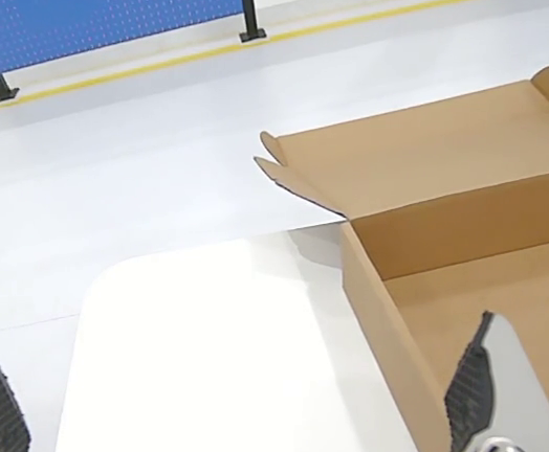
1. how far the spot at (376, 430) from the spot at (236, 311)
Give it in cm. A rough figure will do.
14 centimetres.
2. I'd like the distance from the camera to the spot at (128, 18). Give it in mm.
2648 millimetres.
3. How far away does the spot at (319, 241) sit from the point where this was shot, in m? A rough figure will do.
0.46 metres.
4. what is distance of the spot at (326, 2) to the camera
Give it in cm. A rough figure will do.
296 centimetres.
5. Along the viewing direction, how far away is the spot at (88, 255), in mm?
1548 millimetres.
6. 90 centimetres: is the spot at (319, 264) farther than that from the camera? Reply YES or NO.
NO.
